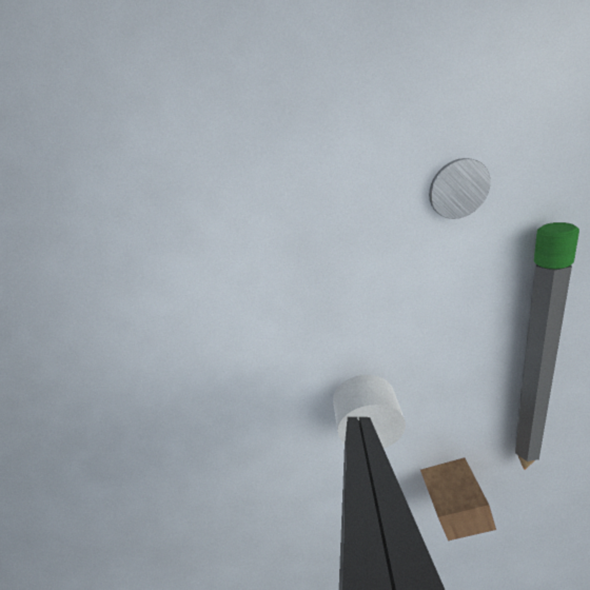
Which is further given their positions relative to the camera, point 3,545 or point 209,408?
point 3,545

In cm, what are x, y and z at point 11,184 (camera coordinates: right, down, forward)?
(-8.9, -3.5, 10.3)

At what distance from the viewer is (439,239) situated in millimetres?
113

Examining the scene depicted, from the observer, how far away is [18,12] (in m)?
0.08

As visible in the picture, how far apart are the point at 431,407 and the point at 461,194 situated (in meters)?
0.10

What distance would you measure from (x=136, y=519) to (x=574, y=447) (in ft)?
0.80

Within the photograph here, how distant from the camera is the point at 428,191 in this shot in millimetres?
105

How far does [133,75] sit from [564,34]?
116 millimetres

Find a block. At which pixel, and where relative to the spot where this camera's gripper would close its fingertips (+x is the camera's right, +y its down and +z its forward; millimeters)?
(458, 499), offset (57, 52, 44)

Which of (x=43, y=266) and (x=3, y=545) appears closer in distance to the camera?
(x=43, y=266)

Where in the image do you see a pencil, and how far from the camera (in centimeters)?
(544, 333), 12.1 centimeters

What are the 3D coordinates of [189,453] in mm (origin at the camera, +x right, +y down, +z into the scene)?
(-53, 80, 165)

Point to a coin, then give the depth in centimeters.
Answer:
[459,188], 10.3 centimeters

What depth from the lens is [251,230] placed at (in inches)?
4.36

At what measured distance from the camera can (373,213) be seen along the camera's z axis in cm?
10.9

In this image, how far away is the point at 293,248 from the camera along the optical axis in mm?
114

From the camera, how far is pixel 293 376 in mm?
142

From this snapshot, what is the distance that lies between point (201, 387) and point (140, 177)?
0.289 ft

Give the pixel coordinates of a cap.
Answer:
(371, 404)

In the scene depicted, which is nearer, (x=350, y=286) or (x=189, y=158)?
(x=189, y=158)

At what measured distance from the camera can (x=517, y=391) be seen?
148mm
